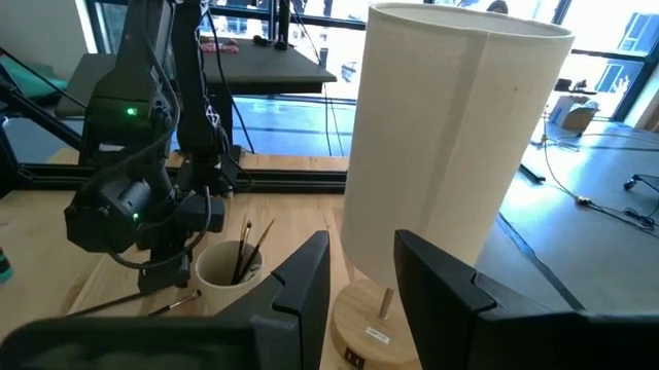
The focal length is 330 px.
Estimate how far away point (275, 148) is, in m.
2.73
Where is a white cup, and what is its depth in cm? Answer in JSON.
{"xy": [216, 260], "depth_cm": 43.9}
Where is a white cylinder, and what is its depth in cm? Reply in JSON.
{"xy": [460, 68], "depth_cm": 21.1}
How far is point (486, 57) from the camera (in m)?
0.20
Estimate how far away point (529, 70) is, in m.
0.21
